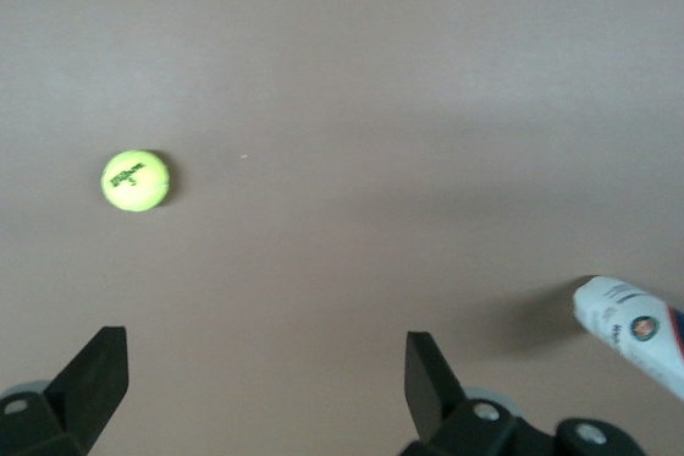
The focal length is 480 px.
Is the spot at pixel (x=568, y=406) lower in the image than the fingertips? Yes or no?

yes

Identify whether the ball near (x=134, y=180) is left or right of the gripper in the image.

left

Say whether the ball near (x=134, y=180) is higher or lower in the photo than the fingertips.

higher

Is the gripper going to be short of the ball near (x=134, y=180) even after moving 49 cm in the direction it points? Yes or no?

no

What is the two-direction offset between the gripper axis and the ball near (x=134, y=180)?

16.3 cm to the left, 3.1 cm up

